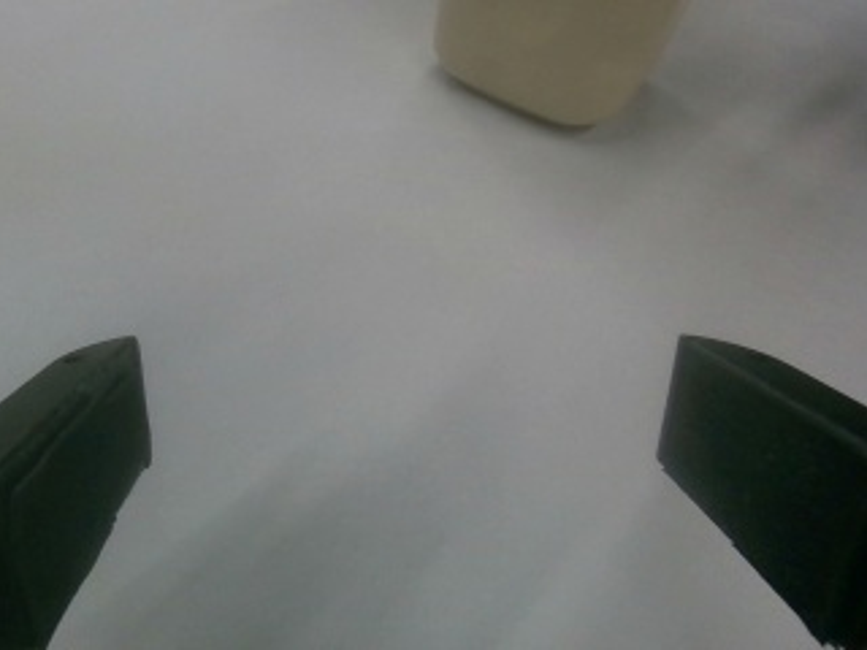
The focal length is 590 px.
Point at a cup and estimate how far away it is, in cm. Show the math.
Position in the image: (562, 55)
Edge pixels: (440, 63), (654, 63)
Apparent span = 654 - 440 = 214 px
Physical span ≈ 7.8 cm
Depth = focal length * physical span / apparent span = 590 * 7.8 / 214 = 21.5 cm
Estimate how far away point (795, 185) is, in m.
0.223
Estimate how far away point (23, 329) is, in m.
0.157
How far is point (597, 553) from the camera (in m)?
0.134
